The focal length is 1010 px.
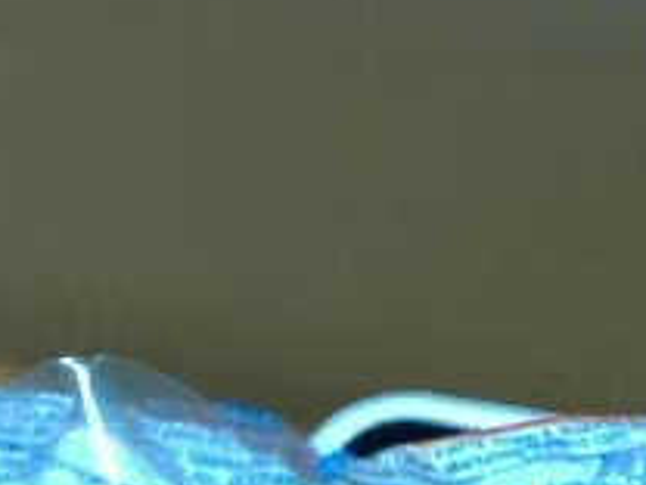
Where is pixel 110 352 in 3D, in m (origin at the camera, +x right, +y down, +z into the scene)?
(-0.076, 0.040, 0.363)

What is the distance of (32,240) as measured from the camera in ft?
1.141

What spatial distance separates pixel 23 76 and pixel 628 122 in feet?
0.592

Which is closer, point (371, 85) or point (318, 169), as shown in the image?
point (371, 85)

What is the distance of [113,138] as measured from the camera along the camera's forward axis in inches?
12.28

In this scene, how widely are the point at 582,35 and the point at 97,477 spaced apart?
0.203 meters

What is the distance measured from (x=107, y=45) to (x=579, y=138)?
0.450 ft

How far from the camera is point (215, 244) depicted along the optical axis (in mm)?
321

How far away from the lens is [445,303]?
0.994ft

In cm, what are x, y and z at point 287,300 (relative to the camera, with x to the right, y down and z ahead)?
(-1.1, 1.8, 32.3)

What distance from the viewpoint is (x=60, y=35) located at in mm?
298

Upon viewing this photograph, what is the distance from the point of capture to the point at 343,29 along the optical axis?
0.266m

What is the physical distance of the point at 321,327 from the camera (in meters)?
0.324

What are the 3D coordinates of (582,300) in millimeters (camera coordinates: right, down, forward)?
(73, 16, 286)

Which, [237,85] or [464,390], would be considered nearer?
[237,85]

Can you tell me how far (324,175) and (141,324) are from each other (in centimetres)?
9.8

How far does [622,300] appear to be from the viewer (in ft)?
0.922

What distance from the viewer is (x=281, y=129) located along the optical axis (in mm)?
290

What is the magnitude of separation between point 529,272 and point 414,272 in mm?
34

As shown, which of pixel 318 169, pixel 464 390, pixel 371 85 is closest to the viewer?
pixel 371 85

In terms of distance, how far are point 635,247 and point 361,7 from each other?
97 mm

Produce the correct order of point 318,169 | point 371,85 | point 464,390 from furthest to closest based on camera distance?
point 464,390 → point 318,169 → point 371,85
